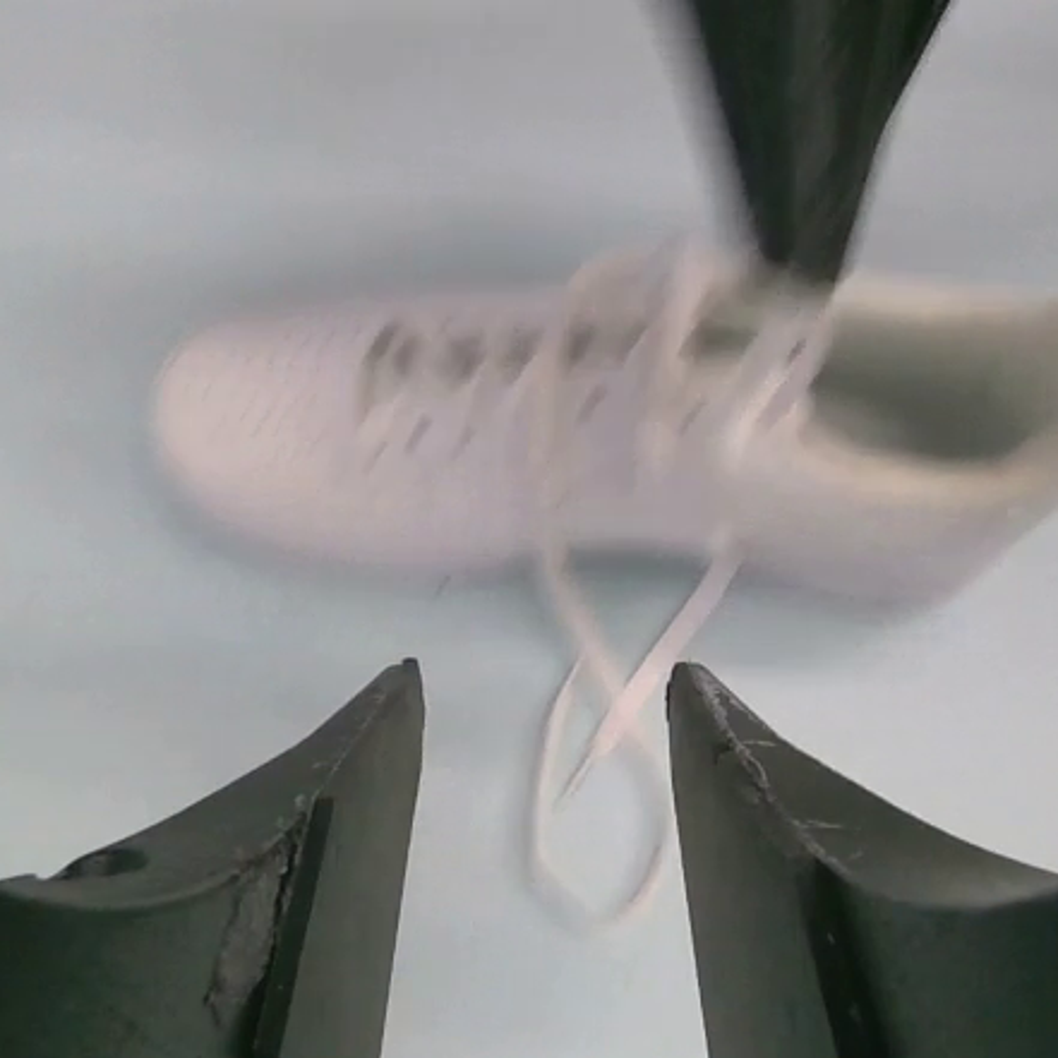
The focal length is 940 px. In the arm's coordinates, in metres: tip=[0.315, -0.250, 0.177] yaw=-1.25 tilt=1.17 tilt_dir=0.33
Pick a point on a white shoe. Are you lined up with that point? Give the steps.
White shoe: at (639, 409)
Going straight down, the gripper lands at: (557, 781)
Error right in the picture: about 0.022 m
Error up in the picture: about 0.079 m
Picture right, in the arm's axes = (cos(yaw), sin(yaw)) = (cos(-1.25), sin(-1.25)) = (0.315, -0.949)
Picture up, in the arm's axes = (-sin(yaw), cos(yaw)) = (0.949, 0.315)
Move = error right * picture right + error up * picture up = 0.022 * (0.315, -0.949) + 0.079 * (0.949, 0.315) = (0.082, 0.004) m
New position = tip + move = (0.315, -0.250) + (0.082, 0.004) = (0.397, -0.246) m
Length of the move = sqrt(0.082^2 + 0.004^2) = 0.082 m
Lined up (within 0.02 m)? 0.082 >= 0.02, so no
